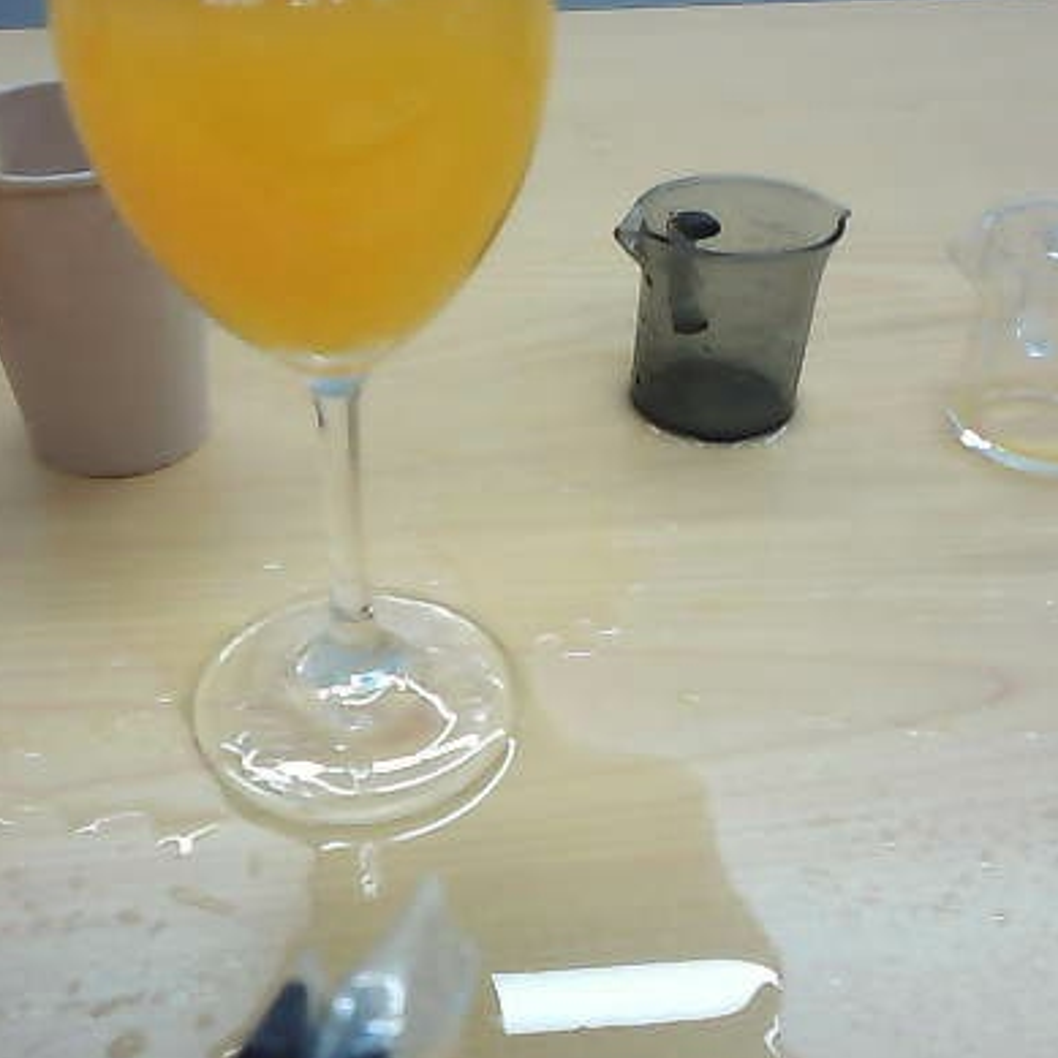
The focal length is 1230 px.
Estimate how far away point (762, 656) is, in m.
0.294
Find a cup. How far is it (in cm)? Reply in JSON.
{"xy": [99, 338], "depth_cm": 32.3}
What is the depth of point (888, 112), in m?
0.589
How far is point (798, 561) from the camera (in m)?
0.322
